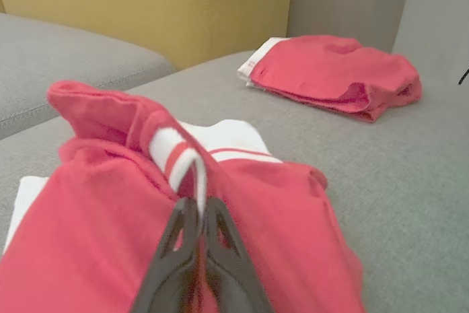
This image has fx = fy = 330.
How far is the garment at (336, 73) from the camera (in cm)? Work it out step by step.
Actual size ≈ 18.6 cm
Opposite edges: (256, 50), (420, 97)
Size in the image = √((420 − 256)² + (97 − 50)²) = 171 px
Depth = focal length × actual size ÷ size in the image = 330 × 18.6 ÷ 171 = 35.9 cm
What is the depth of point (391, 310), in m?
0.162
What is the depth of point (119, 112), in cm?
12.0
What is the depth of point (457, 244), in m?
0.199
